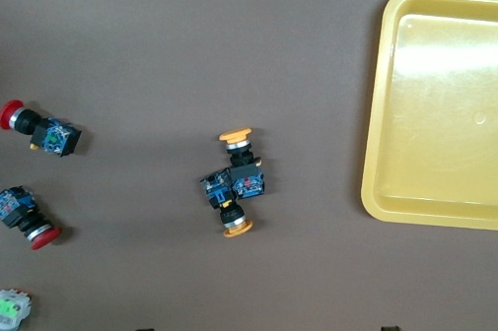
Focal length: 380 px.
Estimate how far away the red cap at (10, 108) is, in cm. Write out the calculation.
True size ≈ 3.6 cm
Endpoints: (1, 126), (16, 99)
Size in pixels = √((16 − 1)² + (126 − 99)²) = 31 px
Distance = focal length × true size / size in pixels = 380 × 3.6 / 31 = 44.1 cm
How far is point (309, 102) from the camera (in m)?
0.46
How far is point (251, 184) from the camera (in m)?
0.45
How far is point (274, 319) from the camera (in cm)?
52.8
